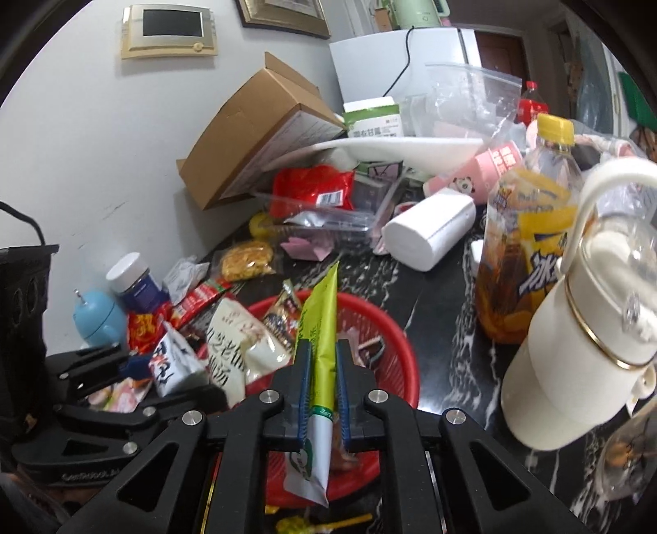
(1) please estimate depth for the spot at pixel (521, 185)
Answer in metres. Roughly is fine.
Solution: About 0.12 metres.
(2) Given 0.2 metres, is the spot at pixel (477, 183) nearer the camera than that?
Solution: Nope.
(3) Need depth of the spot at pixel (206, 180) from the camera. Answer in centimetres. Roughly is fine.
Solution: About 34 centimetres.
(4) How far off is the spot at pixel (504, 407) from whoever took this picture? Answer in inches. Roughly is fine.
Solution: About 5 inches.
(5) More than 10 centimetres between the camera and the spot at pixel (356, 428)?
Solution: Nope.
